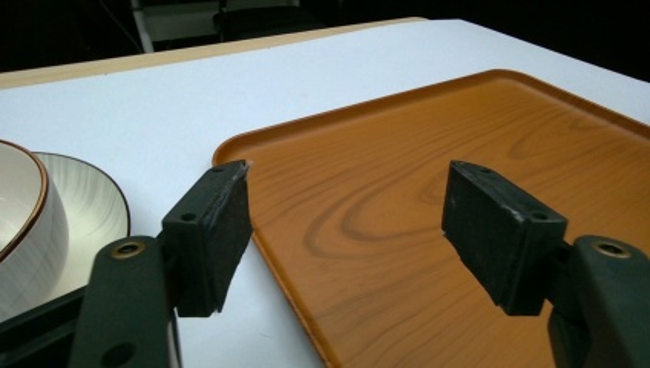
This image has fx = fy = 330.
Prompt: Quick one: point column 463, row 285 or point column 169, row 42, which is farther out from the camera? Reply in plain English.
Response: From the camera's viewpoint, the farther of point column 169, row 42 and point column 463, row 285 is point column 169, row 42.

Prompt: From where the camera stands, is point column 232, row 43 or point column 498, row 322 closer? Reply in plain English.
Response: Depth-wise, of point column 232, row 43 and point column 498, row 322, the nearer is point column 498, row 322.

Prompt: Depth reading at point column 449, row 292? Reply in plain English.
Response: Relative to the camera, point column 449, row 292 sits at a depth of 18.5 cm.

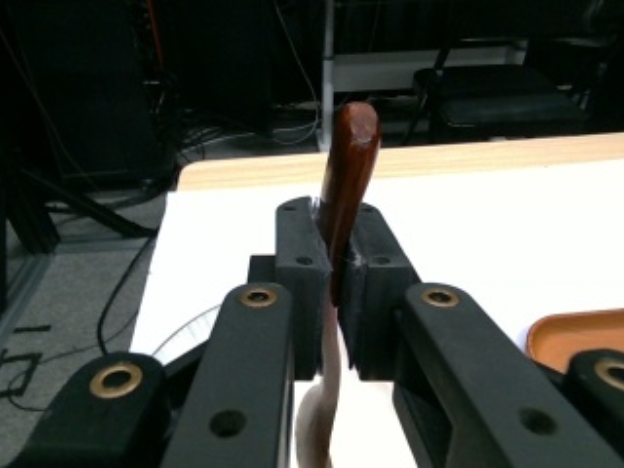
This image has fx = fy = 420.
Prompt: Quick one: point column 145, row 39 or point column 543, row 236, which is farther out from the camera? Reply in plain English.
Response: From the camera's viewpoint, the farther of point column 543, row 236 and point column 145, row 39 is point column 145, row 39.

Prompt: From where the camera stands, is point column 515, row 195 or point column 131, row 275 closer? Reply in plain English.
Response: Depth-wise, of point column 515, row 195 and point column 131, row 275, the nearer is point column 515, row 195.

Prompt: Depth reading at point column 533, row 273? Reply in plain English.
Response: Relative to the camera, point column 533, row 273 sits at a depth of 33.5 cm.

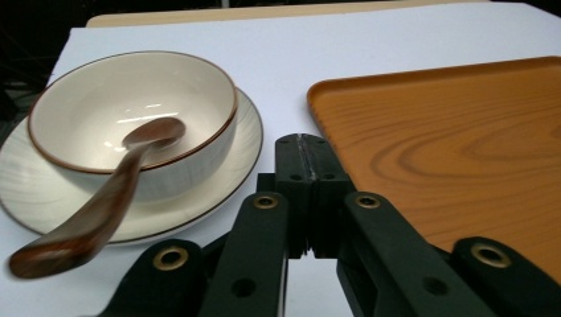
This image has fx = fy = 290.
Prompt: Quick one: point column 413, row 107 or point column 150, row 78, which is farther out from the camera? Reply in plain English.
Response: From the camera's viewpoint, the farther of point column 150, row 78 and point column 413, row 107 is point column 413, row 107.

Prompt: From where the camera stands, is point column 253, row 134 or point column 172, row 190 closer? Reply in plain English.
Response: Depth-wise, of point column 253, row 134 and point column 172, row 190, the nearer is point column 172, row 190.

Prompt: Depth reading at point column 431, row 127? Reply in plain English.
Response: Relative to the camera, point column 431, row 127 sits at a depth of 28.2 cm.

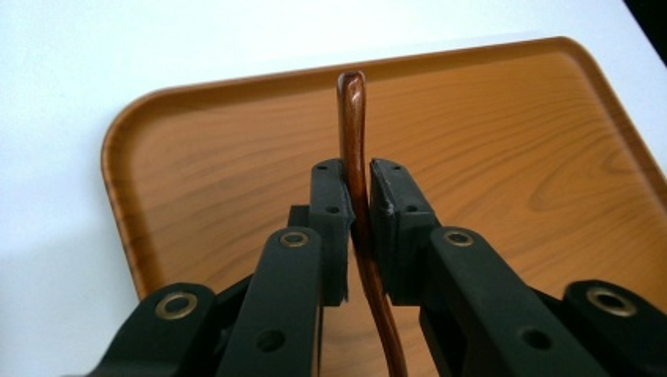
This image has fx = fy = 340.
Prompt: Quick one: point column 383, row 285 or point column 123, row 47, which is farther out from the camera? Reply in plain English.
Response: From the camera's viewpoint, the farther of point column 123, row 47 and point column 383, row 285 is point column 123, row 47.

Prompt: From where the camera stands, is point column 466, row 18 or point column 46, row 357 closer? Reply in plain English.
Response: Depth-wise, of point column 466, row 18 and point column 46, row 357, the nearer is point column 46, row 357.

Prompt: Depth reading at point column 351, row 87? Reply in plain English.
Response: Relative to the camera, point column 351, row 87 sits at a depth of 8.5 cm.

